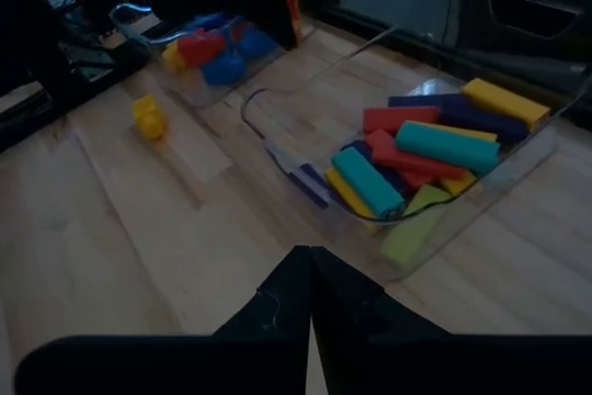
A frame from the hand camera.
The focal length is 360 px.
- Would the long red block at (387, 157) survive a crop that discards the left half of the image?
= yes
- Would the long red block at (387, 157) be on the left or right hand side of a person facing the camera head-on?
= left
